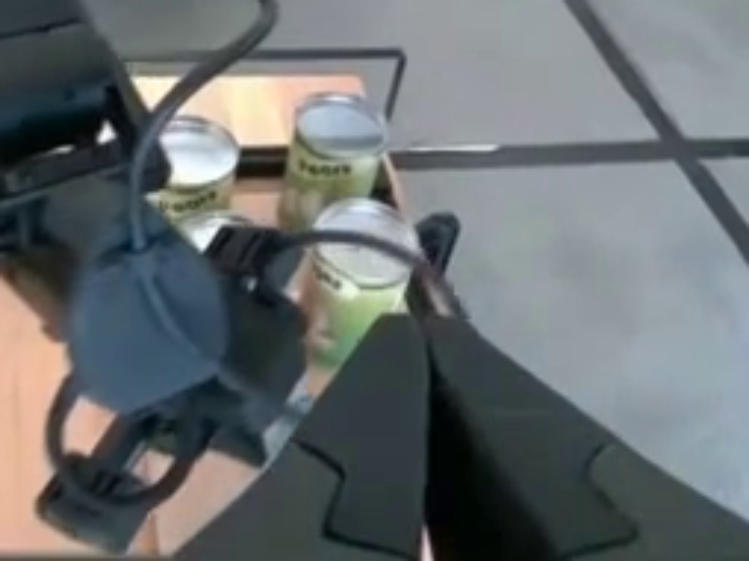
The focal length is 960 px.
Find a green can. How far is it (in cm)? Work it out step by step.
Position in the image: (199, 143)
Edges: (189, 216), (203, 119)
Size in pixels = √((203 − 189)² + (216 − 119)²) = 98 px
True size ≈ 6.9 cm
Distance from the camera = focal length × true size ÷ size in pixels = 960 × 6.9 ÷ 98 = 67.6 cm
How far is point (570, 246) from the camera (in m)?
2.10
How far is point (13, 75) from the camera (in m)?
0.37
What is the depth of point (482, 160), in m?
2.29
